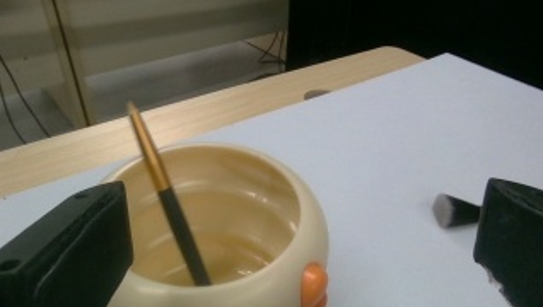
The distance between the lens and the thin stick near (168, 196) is 16.0cm.
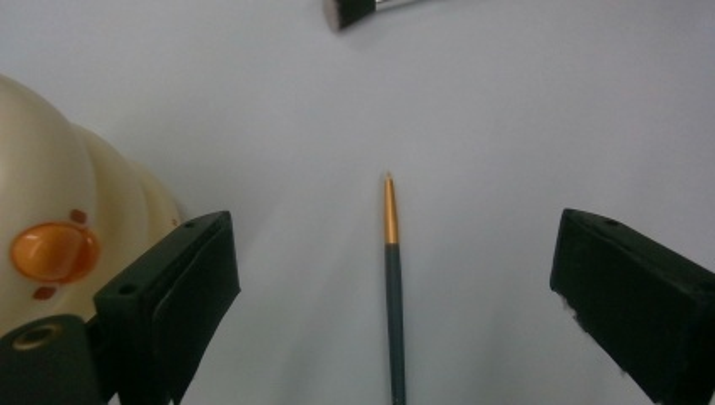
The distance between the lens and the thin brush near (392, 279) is 18.3cm.
